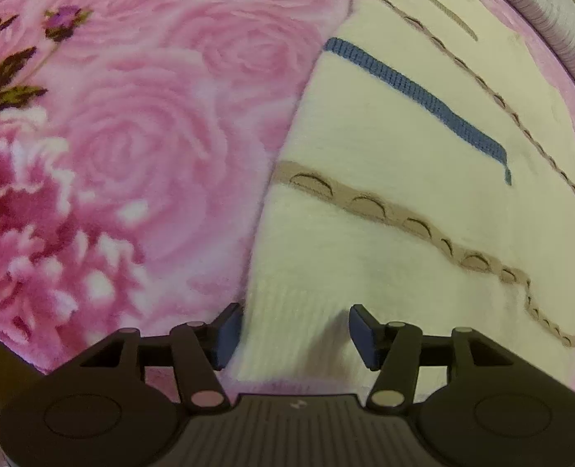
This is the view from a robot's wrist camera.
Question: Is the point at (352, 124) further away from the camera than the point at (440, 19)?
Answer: No

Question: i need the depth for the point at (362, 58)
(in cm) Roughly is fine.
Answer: 21

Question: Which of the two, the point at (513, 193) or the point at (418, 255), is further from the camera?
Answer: point at (513, 193)

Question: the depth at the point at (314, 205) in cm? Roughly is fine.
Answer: 16

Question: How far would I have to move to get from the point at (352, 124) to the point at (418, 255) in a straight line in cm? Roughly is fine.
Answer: 9

